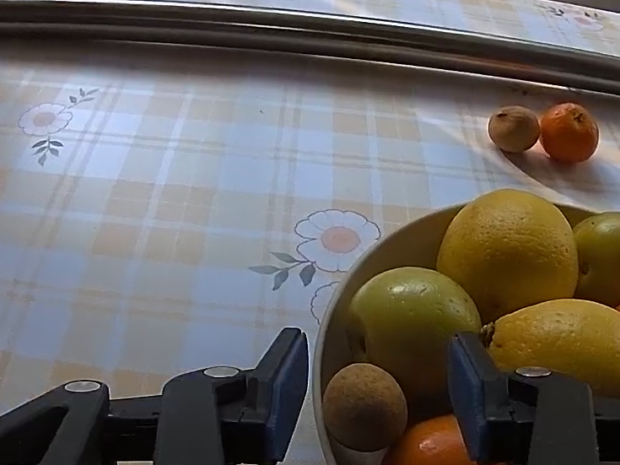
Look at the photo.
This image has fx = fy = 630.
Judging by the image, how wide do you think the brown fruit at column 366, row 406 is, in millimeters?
To fit around the brown fruit at column 366, row 406, the fingers should spread 25 millimeters.
